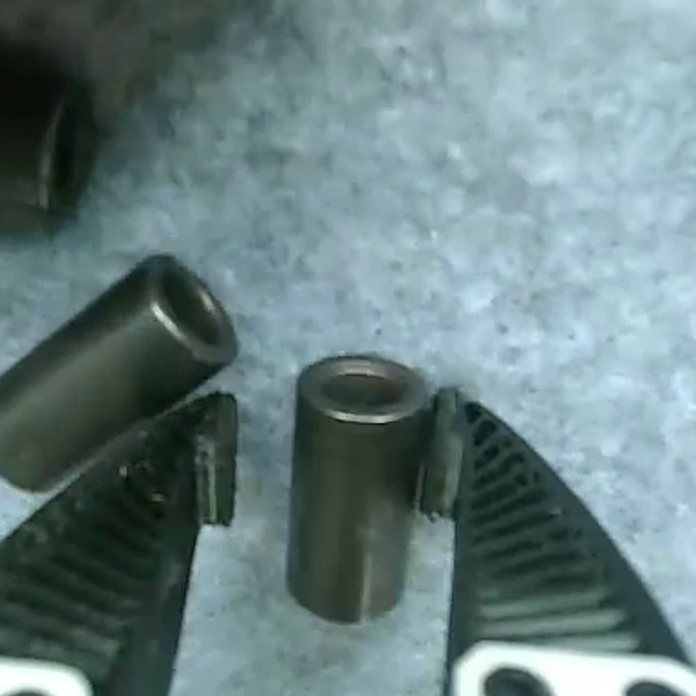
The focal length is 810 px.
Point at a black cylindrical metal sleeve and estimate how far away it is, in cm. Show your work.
Location: (154, 337)
Opposite edges: (62, 328), (134, 423)
Size in pixels = √((134 − 62)² + (423 − 328)²) = 119 px
True size ≈ 1.6 cm
Depth = focal length × true size / size in pixels = 810 × 1.6 / 119 = 10.9 cm
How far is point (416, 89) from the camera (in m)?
0.104
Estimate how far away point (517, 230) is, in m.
0.109
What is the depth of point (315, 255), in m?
0.112
